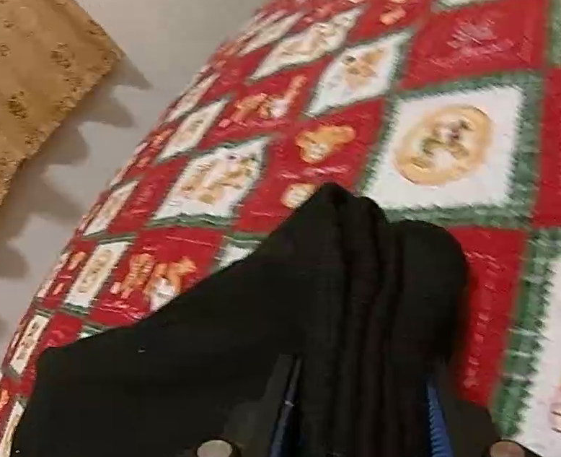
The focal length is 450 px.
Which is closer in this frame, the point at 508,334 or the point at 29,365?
the point at 508,334

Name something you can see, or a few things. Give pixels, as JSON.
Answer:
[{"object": "pants", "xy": [375, 287]}]

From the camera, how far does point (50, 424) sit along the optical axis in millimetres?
212

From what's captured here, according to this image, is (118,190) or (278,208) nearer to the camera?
(278,208)

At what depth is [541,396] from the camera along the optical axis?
10.3 centimetres

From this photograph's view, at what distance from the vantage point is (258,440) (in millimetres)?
82

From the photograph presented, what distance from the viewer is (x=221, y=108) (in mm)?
471

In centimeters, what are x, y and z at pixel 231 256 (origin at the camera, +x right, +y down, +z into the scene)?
(-2.9, 1.6, 25.9)

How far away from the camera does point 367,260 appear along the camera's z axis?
14.5 centimetres

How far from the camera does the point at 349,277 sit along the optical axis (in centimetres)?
14.2

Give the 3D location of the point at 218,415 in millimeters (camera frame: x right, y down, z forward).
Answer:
(-26, 71, 159)

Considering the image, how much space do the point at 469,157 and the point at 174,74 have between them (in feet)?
5.213

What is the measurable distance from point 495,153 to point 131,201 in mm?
396

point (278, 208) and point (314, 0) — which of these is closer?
point (278, 208)

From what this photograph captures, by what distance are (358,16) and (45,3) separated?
1256mm

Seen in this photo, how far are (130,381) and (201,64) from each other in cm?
166.5

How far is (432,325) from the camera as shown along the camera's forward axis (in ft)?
0.415

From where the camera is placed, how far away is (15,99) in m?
1.133
